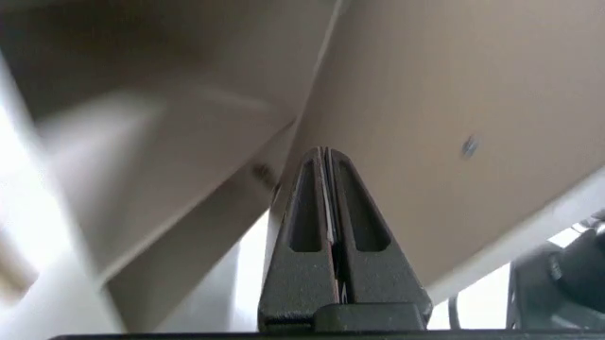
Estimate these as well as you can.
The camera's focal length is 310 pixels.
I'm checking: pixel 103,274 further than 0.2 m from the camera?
yep

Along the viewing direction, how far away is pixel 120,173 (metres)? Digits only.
0.365

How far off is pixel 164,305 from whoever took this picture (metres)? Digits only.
0.528

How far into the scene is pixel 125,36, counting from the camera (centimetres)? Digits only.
55.8

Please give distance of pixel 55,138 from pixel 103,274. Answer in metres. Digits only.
0.191

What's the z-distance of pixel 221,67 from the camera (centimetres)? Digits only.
55.7

